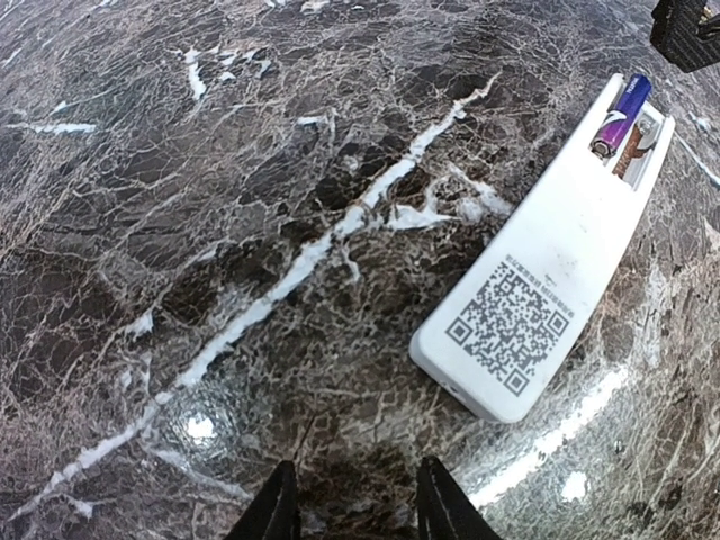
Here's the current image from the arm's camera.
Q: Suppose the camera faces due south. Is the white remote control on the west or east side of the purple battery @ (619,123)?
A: east
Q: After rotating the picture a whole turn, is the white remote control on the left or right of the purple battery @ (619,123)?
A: left
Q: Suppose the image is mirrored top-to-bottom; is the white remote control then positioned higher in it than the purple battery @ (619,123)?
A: yes
